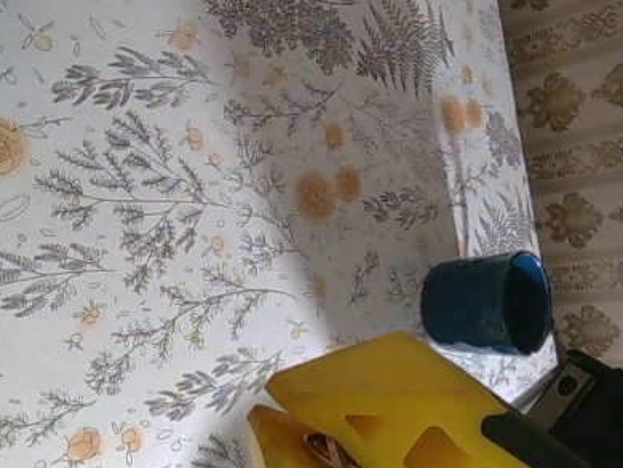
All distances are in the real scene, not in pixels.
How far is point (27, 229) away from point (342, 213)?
23.8cm

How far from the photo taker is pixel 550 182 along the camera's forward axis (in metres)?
0.754

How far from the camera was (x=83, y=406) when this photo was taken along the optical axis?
1.101 feet

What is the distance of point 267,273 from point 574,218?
1.525 ft

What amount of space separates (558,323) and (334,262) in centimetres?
42.7

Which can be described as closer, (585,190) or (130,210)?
(130,210)

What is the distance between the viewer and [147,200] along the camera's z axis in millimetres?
379

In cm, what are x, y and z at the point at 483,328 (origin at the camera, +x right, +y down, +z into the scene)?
(14.3, 7.8, 50.6)

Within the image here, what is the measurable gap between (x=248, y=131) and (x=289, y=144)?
1.48 inches

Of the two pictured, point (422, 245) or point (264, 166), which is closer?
point (264, 166)

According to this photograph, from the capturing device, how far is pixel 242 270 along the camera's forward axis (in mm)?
421

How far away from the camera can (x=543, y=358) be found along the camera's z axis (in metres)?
0.705

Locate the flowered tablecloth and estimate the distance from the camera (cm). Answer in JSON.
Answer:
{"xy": [147, 230], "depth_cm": 37.7}

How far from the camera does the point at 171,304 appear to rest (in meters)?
0.381

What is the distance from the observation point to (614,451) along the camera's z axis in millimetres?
141

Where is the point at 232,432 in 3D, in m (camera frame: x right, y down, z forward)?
(-0.052, 0.129, 0.398)

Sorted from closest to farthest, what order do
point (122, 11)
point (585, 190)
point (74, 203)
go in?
point (74, 203), point (122, 11), point (585, 190)

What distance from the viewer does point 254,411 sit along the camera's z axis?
0.109m
